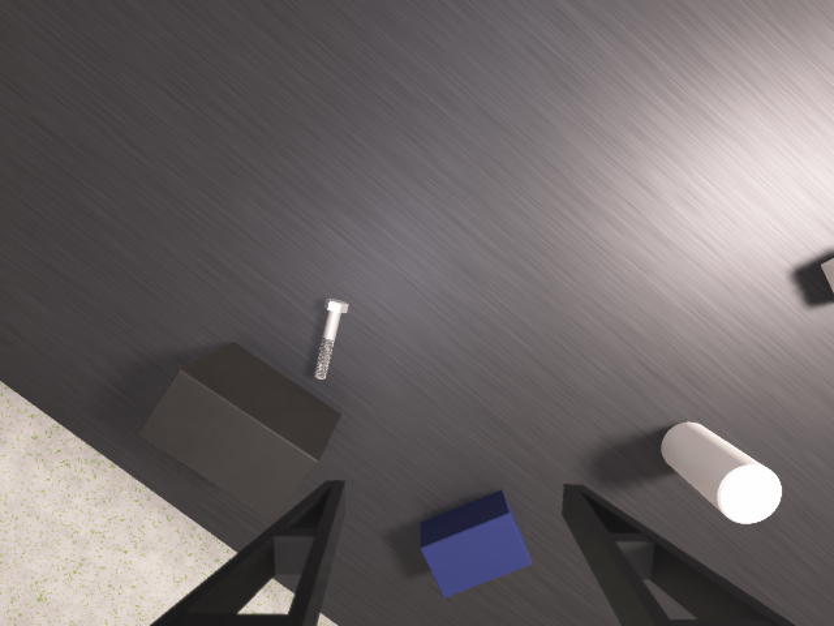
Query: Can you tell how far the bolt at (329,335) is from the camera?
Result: about 283 mm
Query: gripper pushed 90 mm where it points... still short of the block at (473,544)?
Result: yes
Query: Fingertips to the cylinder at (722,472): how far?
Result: about 215 mm
